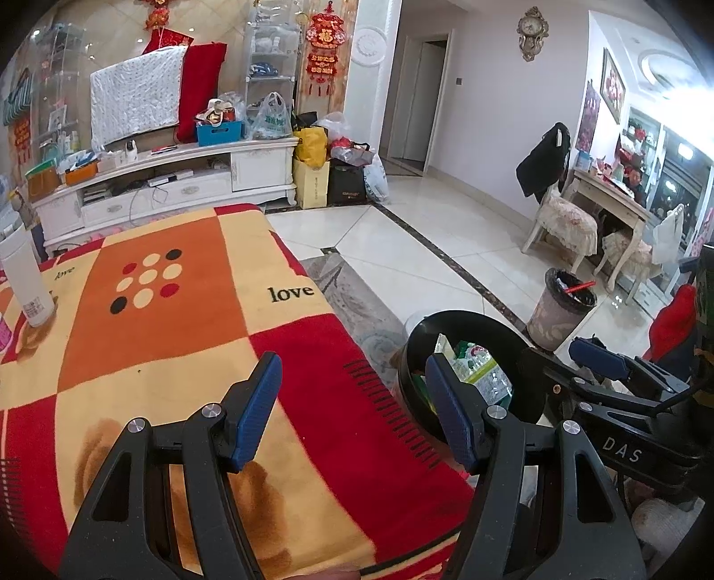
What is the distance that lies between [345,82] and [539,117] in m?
1.751

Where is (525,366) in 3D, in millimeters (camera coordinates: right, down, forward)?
(105, 46, 140)

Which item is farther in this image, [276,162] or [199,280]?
[276,162]

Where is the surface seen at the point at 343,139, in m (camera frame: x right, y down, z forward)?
(-0.072, -1.091, 1.757)

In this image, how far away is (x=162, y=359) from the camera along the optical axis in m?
0.228

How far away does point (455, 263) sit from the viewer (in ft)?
4.892

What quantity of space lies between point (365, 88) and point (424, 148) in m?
2.179

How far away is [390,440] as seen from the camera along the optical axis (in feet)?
0.669

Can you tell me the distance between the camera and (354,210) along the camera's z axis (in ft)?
6.222

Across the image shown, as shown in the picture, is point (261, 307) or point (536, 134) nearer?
point (261, 307)

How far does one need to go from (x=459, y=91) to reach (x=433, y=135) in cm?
71.5

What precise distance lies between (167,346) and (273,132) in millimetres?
1627

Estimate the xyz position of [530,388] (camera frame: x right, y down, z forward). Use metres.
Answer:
(0.246, 0.134, 0.309)

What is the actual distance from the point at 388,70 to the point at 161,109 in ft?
5.968

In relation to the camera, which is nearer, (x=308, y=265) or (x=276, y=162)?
(x=308, y=265)

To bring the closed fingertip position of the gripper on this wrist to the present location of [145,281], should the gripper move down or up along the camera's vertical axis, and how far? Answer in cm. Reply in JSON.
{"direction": "up", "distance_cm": 4.9}

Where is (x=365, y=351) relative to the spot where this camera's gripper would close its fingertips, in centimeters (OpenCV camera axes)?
(4.2, 16.7, 78.4)

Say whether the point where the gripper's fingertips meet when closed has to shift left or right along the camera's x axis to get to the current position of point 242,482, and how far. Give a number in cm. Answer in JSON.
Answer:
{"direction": "left", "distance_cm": 8.3}

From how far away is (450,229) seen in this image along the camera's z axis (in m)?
1.875

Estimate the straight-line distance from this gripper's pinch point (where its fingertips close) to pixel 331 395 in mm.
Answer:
121

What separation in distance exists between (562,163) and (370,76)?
162.0 cm

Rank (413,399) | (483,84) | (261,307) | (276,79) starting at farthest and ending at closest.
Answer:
(483,84), (276,79), (261,307), (413,399)

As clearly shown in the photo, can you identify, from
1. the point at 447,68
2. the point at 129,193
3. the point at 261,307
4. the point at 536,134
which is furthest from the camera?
the point at 447,68

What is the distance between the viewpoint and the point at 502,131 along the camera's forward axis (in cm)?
211.5

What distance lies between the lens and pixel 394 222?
71.81 inches

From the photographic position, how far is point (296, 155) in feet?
5.356

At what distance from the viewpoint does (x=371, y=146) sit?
2.196m
